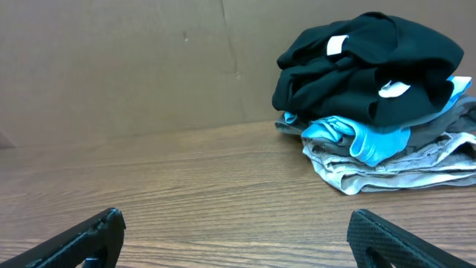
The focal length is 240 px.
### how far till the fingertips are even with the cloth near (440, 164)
about 20.4 cm

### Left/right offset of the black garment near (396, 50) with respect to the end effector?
right: 21.0 cm

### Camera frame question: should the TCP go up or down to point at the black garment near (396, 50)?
up

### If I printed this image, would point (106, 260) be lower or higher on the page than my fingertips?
lower

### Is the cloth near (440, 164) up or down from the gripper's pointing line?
down

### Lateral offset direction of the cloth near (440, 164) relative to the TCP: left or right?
right

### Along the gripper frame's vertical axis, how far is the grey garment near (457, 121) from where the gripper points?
down: 5.9 cm

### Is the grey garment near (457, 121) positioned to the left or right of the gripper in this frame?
right

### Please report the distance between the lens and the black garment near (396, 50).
about 31.6 cm

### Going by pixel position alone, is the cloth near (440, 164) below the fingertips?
no

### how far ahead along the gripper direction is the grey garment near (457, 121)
about 25.4 cm

